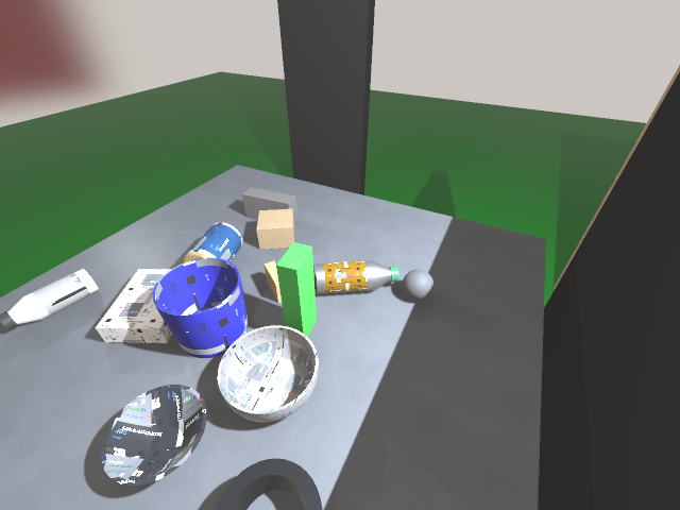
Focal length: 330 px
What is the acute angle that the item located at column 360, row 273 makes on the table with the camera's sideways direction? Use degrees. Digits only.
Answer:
5
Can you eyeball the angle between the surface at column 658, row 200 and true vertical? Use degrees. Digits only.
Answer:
0
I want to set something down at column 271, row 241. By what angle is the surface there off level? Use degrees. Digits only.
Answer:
90
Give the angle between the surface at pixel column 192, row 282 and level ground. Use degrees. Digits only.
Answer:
87
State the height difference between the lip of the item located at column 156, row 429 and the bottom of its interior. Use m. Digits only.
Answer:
0.04
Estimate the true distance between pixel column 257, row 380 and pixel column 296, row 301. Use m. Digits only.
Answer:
0.13
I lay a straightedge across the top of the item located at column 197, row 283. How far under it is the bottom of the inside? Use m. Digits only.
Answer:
0.10
